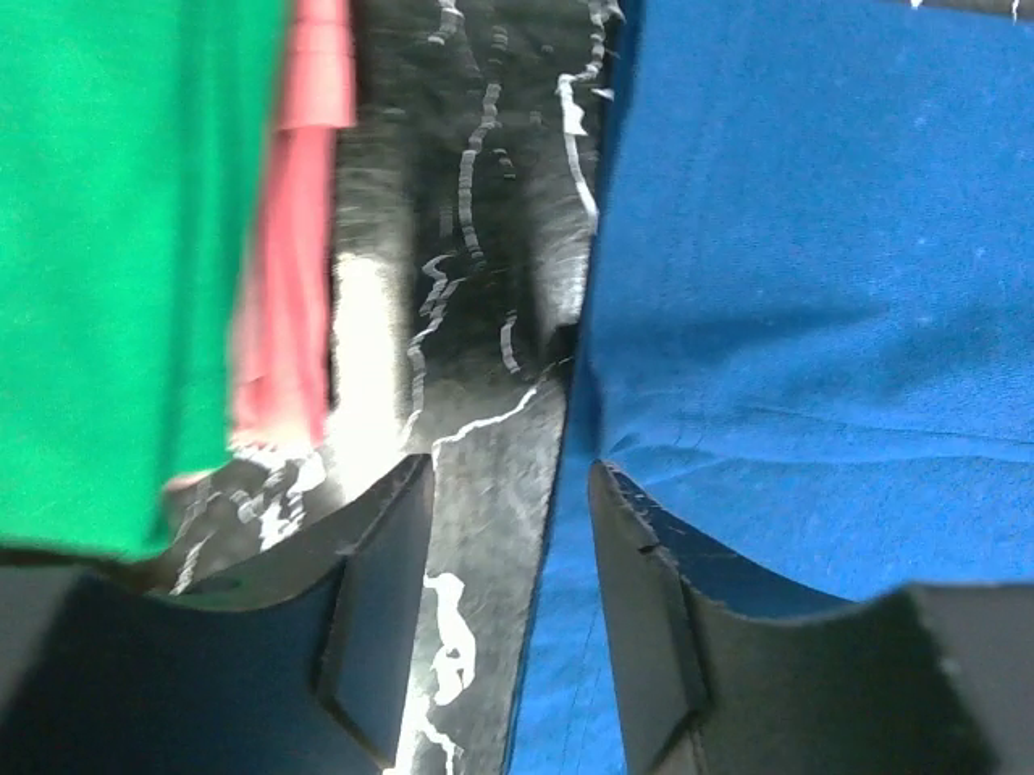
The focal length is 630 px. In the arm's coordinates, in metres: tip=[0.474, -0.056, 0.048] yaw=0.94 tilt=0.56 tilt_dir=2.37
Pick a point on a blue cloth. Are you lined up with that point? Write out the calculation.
Blue cloth: pixel (805, 364)
Spot straight below the gripper: (502, 421)
Offset right in the picture ~ 0.086 m
Offset up in the picture ~ 0.018 m
Picture right, in the arm's axes = (cos(yaw), sin(yaw)) = (cos(0.94), sin(0.94)) = (0.590, 0.808)
Picture up, in the arm's axes = (-sin(yaw), cos(yaw)) = (-0.808, 0.590)
Move = offset right * picture right + offset up * picture up = 0.086 * (0.590, 0.808) + 0.018 * (-0.808, 0.590) = (0.036, 0.080) m
Target = tip + move = (0.474, -0.056) + (0.036, 0.080) = (0.510, 0.024) m
Length of the move = sqrt(0.036**2 + 0.080**2) = 0.088 m
Lined up (within 0.02 m)? 0.088 >= 0.02, so no
